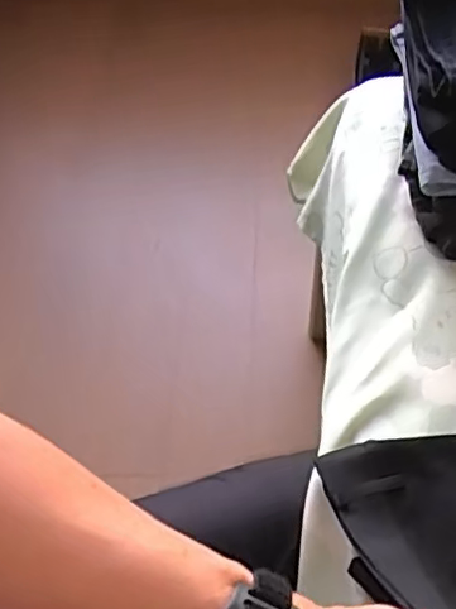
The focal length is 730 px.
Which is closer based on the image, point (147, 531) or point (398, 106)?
point (147, 531)

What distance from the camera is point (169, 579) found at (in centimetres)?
34.4

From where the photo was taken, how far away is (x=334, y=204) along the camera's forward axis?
2.457ft

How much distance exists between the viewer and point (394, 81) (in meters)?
0.829

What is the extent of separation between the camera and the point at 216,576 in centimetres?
35.4

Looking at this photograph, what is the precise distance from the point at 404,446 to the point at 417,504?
45 millimetres

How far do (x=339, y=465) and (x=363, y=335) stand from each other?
0.459 ft

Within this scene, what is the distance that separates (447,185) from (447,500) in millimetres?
292

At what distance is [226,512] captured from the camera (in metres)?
0.572

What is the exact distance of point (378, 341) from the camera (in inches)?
24.19

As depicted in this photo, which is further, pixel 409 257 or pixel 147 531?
pixel 409 257

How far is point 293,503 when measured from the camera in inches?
22.45

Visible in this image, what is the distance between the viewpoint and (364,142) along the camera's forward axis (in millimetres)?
761

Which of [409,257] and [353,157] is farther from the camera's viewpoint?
[353,157]

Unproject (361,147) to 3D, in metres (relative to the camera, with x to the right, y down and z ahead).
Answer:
(0.143, -0.167, 0.760)

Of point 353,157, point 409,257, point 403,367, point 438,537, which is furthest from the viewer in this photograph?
point 353,157

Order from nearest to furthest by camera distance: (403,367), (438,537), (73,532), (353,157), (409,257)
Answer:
1. (73,532)
2. (438,537)
3. (403,367)
4. (409,257)
5. (353,157)

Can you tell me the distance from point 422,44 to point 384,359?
0.293 meters

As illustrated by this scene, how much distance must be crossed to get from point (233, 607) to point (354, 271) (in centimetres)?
38.0

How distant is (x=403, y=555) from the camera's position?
19.13 inches

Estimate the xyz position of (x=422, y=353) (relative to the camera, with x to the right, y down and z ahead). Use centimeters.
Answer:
(16.4, 4.1, 59.7)

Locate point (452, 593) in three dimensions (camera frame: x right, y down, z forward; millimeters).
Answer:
(149, 192, 472)

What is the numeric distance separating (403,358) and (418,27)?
0.314 meters
